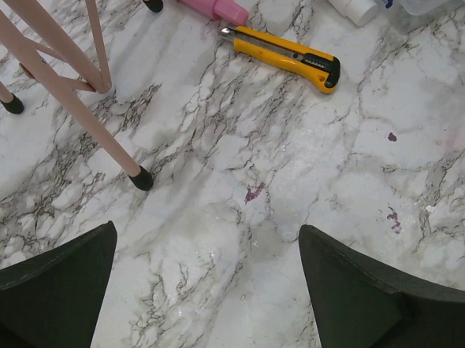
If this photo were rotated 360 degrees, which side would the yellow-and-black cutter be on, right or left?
Right.
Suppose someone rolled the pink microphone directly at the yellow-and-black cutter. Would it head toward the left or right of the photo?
Right.
